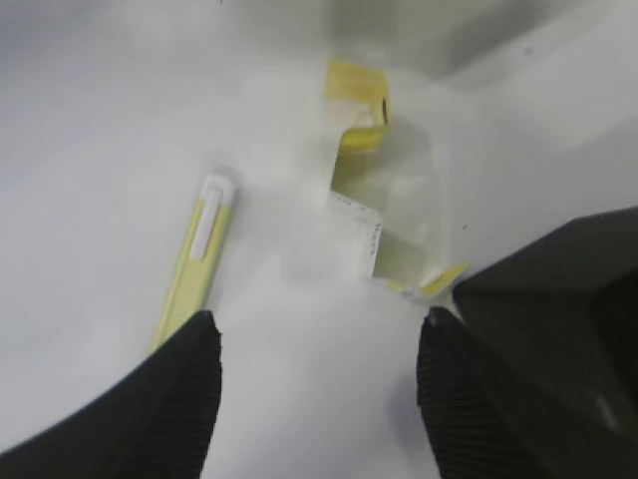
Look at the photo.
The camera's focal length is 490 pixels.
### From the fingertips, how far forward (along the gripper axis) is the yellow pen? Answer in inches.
3.3 inches.

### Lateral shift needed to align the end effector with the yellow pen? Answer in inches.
1.9 inches to the left.

